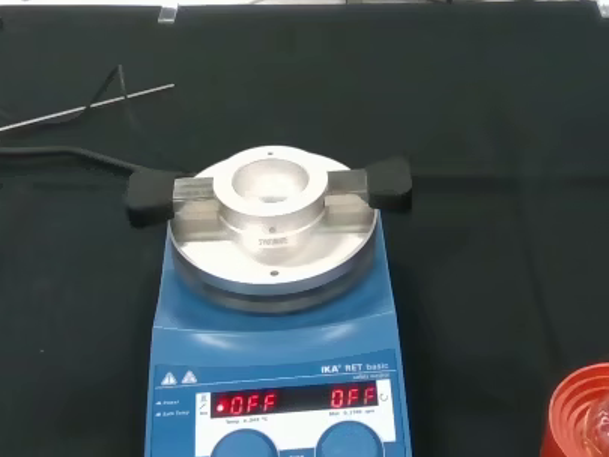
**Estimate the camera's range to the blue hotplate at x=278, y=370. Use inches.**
approximately 23.2 inches

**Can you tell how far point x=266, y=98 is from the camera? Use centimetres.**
approximately 91.1 centimetres

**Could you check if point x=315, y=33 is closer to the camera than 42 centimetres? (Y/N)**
N

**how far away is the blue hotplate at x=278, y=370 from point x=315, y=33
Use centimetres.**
approximately 51.8 centimetres

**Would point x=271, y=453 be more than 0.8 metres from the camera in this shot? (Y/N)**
N

